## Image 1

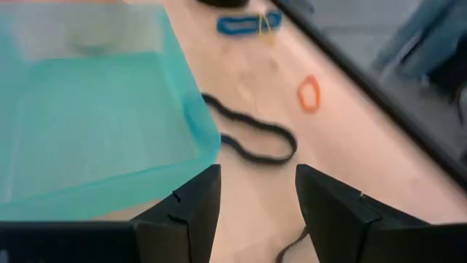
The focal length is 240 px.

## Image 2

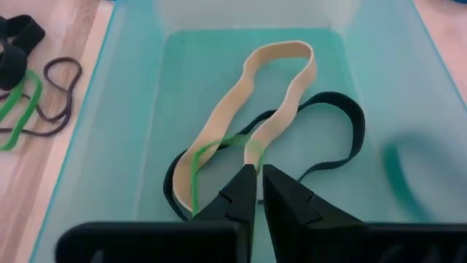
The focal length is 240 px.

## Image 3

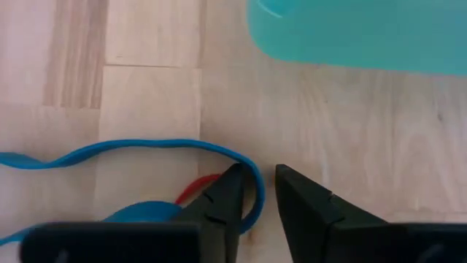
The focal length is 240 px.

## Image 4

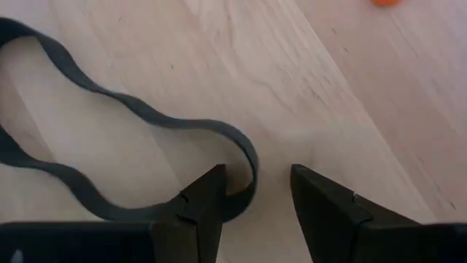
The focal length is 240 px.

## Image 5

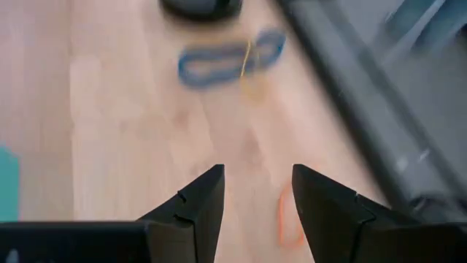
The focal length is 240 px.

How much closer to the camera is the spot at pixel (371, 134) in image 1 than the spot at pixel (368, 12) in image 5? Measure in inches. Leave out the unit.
54.9
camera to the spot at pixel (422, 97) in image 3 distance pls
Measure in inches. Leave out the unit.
4.3
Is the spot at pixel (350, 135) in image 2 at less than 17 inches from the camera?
Yes
